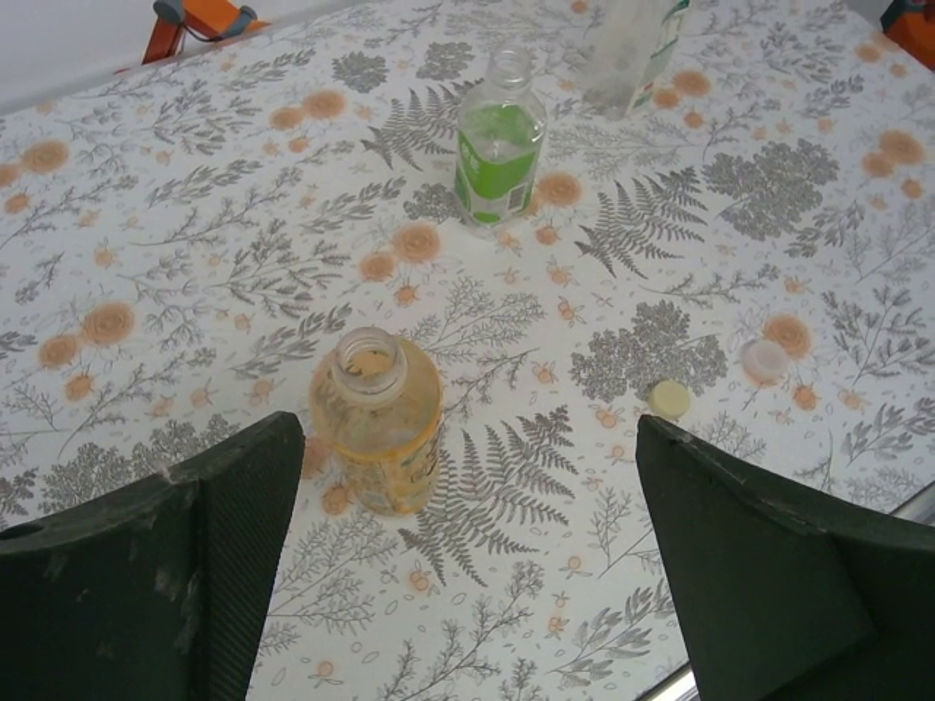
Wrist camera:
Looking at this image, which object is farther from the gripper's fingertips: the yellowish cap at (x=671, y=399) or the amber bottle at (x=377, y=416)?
the yellowish cap
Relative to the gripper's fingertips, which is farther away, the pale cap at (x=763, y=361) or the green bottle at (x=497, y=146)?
the pale cap
